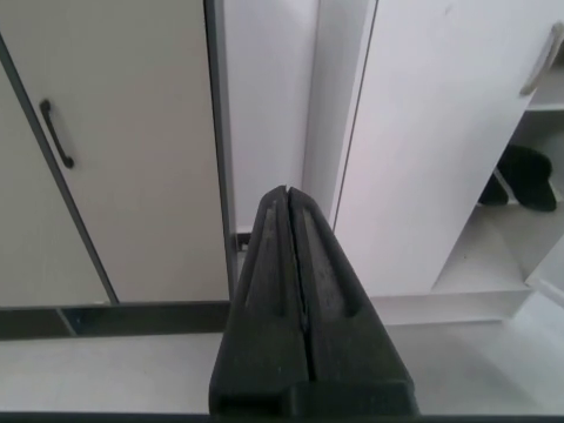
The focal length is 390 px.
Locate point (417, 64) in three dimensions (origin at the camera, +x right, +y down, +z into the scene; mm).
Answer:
(156, -171, 458)

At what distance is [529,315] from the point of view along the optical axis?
92.6 centimetres

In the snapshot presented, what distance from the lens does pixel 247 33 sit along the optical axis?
2.184 ft

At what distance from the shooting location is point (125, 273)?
0.658 meters

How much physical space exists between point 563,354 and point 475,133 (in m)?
0.634

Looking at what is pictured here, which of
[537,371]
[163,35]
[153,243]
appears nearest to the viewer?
[163,35]

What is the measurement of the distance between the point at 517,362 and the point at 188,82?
0.867 metres

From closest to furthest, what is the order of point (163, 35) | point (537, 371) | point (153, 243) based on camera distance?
1. point (163, 35)
2. point (153, 243)
3. point (537, 371)

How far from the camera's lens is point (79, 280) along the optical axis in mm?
660

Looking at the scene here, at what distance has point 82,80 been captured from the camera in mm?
427

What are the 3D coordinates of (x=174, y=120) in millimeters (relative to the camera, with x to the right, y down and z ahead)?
(-135, -114, 475)

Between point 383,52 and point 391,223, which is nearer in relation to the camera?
point 383,52

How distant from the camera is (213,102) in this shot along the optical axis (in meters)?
0.467

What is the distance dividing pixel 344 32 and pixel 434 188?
265mm

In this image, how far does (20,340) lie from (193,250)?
47.9 centimetres

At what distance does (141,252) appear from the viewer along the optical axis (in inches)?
24.74

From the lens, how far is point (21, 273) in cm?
63.3

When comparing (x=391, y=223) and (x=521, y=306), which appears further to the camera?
(x=521, y=306)

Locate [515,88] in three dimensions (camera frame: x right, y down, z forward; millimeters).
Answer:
(287, -152, 495)

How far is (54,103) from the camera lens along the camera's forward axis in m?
0.441

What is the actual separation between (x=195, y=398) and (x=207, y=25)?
654 mm

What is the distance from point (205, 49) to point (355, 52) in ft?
0.580

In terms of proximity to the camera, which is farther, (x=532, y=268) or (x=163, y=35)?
(x=532, y=268)
